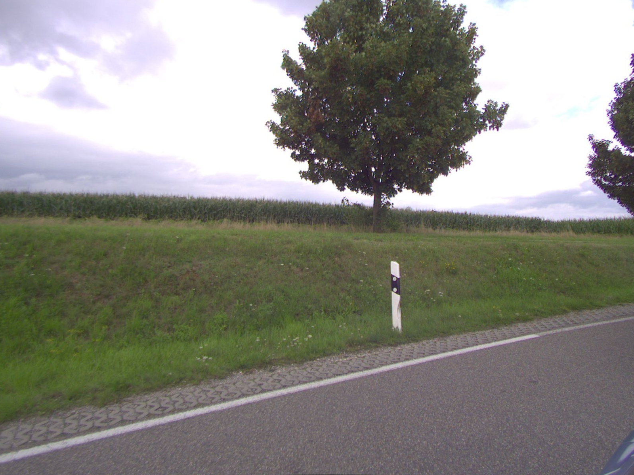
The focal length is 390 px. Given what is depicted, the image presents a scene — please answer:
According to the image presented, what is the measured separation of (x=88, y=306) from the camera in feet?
19.1

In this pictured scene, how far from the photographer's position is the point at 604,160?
23.6 meters

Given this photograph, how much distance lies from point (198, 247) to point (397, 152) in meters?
10.1

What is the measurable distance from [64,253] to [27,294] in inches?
42.7

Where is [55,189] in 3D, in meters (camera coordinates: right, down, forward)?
(-16.28, -2.88, 25.09)

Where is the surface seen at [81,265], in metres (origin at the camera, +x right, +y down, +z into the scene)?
(-3.77, 0.44, 6.47)

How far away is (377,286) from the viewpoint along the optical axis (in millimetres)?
8168

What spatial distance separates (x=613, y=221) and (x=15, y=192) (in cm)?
4867

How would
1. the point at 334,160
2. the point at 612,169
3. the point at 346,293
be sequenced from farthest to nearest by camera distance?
the point at 612,169 > the point at 334,160 > the point at 346,293

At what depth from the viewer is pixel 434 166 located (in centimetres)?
1663

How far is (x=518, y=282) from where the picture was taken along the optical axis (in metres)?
9.45

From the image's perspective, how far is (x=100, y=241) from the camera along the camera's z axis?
279 inches

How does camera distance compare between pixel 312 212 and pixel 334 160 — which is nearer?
pixel 334 160

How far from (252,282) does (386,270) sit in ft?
10.2

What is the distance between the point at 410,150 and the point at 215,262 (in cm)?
977

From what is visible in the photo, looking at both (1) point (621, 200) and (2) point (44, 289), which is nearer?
(2) point (44, 289)

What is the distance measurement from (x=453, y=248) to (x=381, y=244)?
2126 millimetres

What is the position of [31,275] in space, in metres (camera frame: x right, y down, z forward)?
(-4.19, 0.53, 5.95)

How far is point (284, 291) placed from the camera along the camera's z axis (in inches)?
289

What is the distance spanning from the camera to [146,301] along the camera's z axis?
6162mm

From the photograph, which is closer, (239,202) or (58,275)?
(58,275)

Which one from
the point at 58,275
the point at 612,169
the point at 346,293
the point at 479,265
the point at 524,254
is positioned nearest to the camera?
the point at 58,275

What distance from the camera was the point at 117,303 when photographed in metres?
6.07
